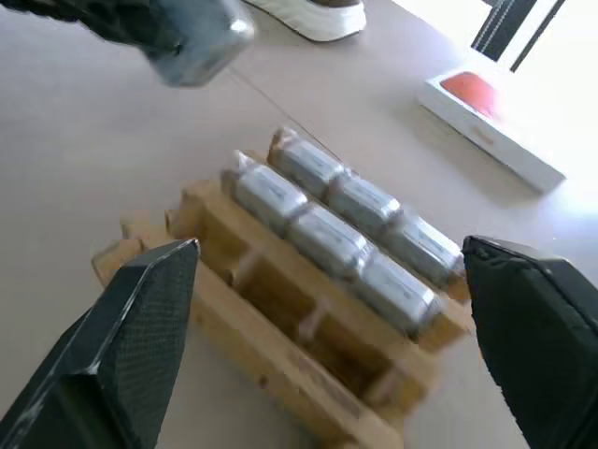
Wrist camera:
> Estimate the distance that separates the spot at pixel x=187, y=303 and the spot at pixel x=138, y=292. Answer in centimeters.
2.8 cm or so.
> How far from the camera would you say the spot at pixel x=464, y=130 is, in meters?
Maybe 0.389 m.
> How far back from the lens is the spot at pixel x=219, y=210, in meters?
It's about 0.224 m away.
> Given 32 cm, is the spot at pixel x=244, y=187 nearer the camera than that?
yep
